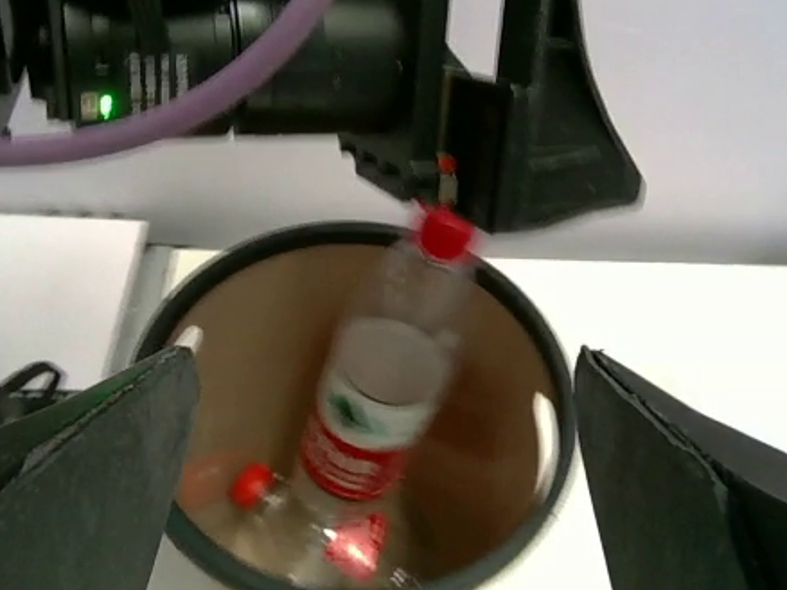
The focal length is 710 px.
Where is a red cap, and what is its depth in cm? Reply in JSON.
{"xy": [442, 232], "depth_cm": 26.5}
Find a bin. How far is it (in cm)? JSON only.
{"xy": [279, 312], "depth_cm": 35.3}
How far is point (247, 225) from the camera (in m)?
0.708
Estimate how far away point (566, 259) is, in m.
0.768
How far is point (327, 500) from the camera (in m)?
0.391
